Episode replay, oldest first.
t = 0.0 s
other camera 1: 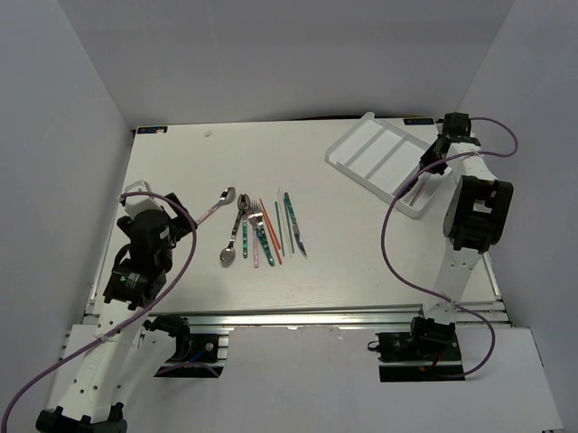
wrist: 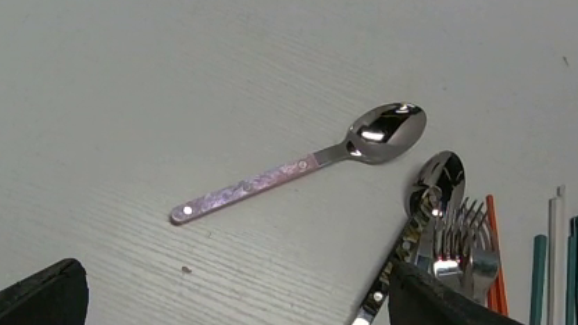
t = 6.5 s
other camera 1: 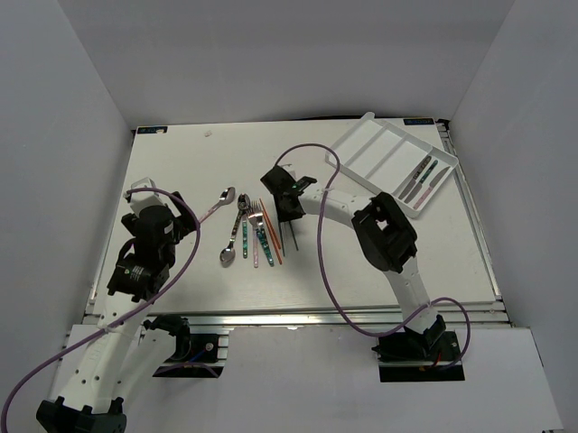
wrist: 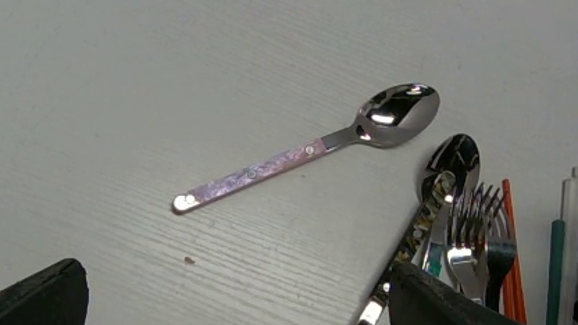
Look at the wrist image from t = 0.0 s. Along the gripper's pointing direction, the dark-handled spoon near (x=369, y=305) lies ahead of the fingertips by 4.4 in.
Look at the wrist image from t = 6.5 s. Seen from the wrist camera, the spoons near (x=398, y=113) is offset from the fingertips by 4.2 in right.
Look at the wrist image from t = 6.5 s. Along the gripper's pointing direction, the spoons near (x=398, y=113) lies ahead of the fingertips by 8.7 in.
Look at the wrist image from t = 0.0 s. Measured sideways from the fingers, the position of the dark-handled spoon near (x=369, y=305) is 3.4 in right.
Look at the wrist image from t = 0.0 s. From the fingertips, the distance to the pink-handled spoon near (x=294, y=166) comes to 10.3 in.
